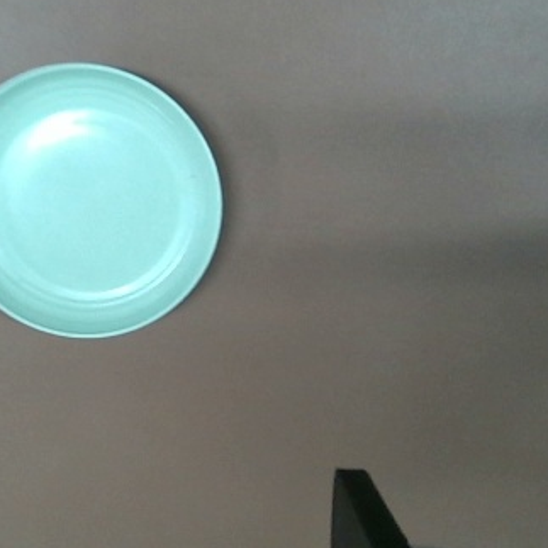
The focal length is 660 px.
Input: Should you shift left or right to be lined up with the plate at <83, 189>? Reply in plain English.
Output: For alignment with the plate at <83, 189>, the direction of travel is left.
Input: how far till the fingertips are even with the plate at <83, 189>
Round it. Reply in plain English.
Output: Looking down the gripper's axis, the fingertips are behind the plate at <83, 189> by 13 in.
